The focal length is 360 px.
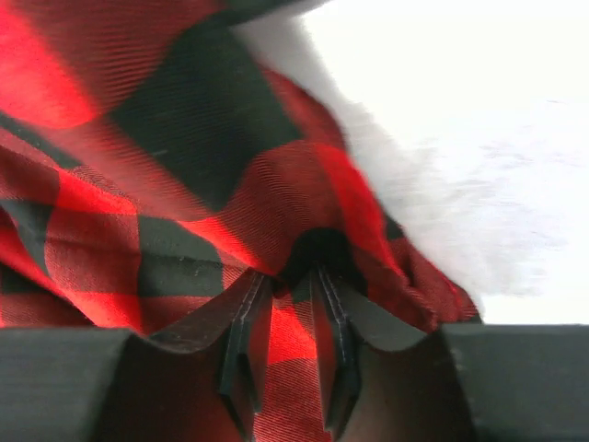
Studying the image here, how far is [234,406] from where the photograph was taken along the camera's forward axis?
6.7cm

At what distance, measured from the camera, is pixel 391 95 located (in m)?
0.106

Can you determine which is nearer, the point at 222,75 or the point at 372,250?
the point at 222,75

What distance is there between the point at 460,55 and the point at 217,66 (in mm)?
66

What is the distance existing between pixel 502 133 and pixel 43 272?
0.181m

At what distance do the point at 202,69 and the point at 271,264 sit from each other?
0.065m

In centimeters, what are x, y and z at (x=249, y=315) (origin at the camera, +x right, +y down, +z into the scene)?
(-1.0, 2.3, 8.9)

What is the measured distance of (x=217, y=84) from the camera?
103 mm

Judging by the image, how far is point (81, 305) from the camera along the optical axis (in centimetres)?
15.1

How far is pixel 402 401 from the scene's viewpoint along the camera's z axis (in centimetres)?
4.4

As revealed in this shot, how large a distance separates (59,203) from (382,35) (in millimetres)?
137

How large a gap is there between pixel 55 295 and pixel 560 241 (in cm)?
20.6

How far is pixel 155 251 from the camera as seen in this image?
149 millimetres

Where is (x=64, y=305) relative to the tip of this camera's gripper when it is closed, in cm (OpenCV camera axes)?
(-10.6, 2.2, 2.3)

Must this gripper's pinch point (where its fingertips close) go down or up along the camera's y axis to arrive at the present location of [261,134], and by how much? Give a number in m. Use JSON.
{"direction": "up", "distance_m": 0.045}

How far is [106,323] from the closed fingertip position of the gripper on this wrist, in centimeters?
7.9

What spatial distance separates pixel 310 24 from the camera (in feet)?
0.339

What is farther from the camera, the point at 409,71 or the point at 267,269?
the point at 267,269

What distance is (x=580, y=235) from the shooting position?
0.351ft

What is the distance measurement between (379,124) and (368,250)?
43 millimetres

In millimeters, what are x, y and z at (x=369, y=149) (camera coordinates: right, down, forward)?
(25, -23, 117)

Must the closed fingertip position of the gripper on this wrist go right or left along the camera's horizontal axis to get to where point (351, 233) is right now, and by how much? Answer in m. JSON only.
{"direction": "right", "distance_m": 0.023}

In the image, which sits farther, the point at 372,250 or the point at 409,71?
the point at 372,250

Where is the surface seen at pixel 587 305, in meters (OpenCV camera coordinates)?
(0.097, 0.028, 0.118)

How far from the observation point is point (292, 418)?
0.145m
